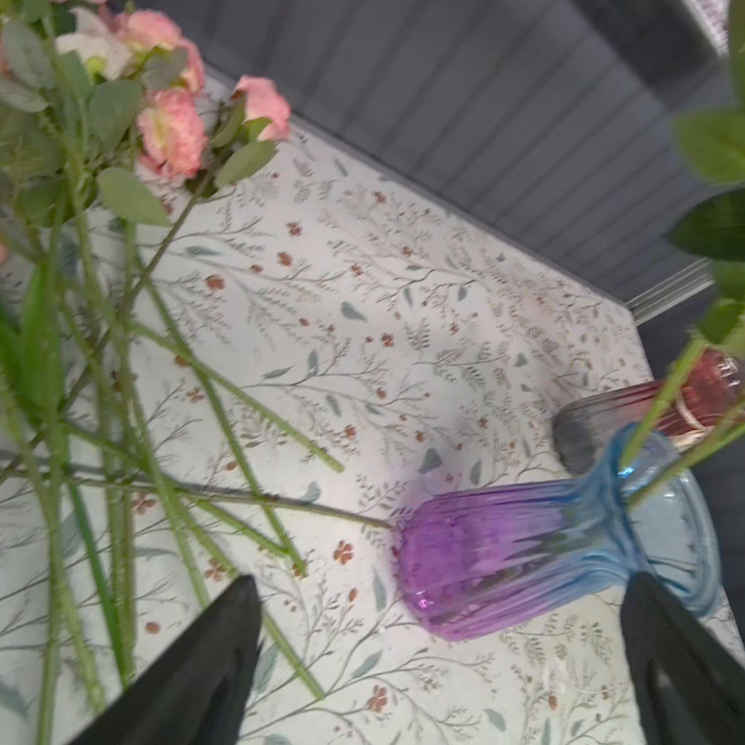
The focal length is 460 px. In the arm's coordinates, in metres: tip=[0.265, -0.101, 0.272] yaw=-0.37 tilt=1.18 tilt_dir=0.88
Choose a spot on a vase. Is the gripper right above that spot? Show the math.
Vase: pixel (506, 551)
Where the gripper would land: (161, 657)
Gap right in the image ≈ 0.172 m
Gap up in the image ≈ 0.054 m
Image right, in the arm's axes = (cos(yaw), sin(yaw)) = (cos(-0.37), sin(-0.37)) = (0.932, -0.362)
Image up, in the arm's axes = (-sin(yaw), cos(yaw)) = (0.362, 0.932)
Move = gap right × image right + gap up × image up = 0.172 × (0.932, -0.362) + 0.054 × (0.362, 0.932) = (0.180, -0.012) m
Target = tip + move = (0.265, -0.101) + (0.180, -0.012) = (0.445, -0.113) m
Distance to move = √(0.180² + (-0.012)²) = 0.180 m
Lined up (within 0.02 m)? 0.180 ≥ 0.02, so no
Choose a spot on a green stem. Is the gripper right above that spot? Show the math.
Green stem: pixel (691, 353)
Where the gripper would land: (161, 657)
Gap right in the image ≈ 0.165 m
Gap up in the image ≈ 0.119 m
Image right, in the arm's axes = (cos(yaw), sin(yaw)) = (cos(-0.37), sin(-0.37)) = (0.932, -0.362)
Image up, in the arm's axes = (-sin(yaw), cos(yaw)) = (0.362, 0.932)
Move = gap right × image right + gap up × image up = 0.165 × (0.932, -0.362) + 0.119 × (0.362, 0.932) = (0.197, 0.051) m
Target = tip + move = (0.265, -0.101) + (0.197, 0.051) = (0.462, -0.050) m
Distance to move = √(0.197² + 0.051²) = 0.203 m
Lined up (within 0.02 m)? 0.203 ≥ 0.02, so no
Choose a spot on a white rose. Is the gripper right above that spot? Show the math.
White rose: pixel (95, 43)
Where the gripper would land: (161, 657)
Gap right in the image ≈ -0.162 m
Gap up in the image ≈ 0.334 m
Image right, in the arm's axes = (cos(yaw), sin(yaw)) = (cos(-0.37), sin(-0.37)) = (0.932, -0.362)
Image up, in the arm's axes = (-sin(yaw), cos(yaw)) = (0.362, 0.932)
Move = gap right × image right + gap up × image up = -0.162 × (0.932, -0.362) + 0.334 × (0.362, 0.932) = (-0.030, 0.370) m
Target = tip + move = (0.265, -0.101) + (-0.030, 0.370) = (0.235, 0.269) m
Distance to move = √((-0.030)² + 0.370²) = 0.371 m
Lined up (within 0.02 m)? 0.371 ≥ 0.02, so no
